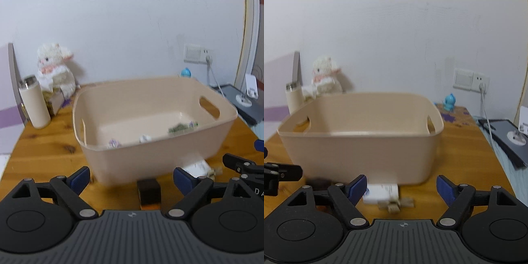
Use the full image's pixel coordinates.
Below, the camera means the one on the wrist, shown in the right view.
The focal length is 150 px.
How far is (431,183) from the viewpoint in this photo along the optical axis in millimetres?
269

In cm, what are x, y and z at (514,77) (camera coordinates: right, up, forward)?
(56.1, 27.7, 52.7)

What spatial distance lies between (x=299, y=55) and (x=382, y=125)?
2.145 ft

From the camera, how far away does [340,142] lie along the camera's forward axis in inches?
7.61

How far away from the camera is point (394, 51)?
575 mm

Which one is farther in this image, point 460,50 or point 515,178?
point 460,50

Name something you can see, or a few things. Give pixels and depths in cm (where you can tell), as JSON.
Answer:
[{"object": "white packet", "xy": [381, 193], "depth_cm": 23.1}, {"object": "cable", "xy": [486, 113]}, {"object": "blue figurine", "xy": [449, 101], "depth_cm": 57.1}, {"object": "dark tablet", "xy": [503, 130], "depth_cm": 52.8}]

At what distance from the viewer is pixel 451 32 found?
0.496 metres

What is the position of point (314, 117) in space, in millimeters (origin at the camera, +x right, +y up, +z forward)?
(-209, 40, 348)

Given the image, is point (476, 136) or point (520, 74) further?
point (520, 74)

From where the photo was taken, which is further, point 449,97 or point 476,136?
point 449,97

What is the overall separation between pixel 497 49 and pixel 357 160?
704mm

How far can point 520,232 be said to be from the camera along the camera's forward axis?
3.5 cm

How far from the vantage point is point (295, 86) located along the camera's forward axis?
0.415m

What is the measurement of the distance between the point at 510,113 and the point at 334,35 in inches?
37.45

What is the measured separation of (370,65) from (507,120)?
2.313 feet

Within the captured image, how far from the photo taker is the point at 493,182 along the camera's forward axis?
0.855ft

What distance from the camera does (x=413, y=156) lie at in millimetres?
212
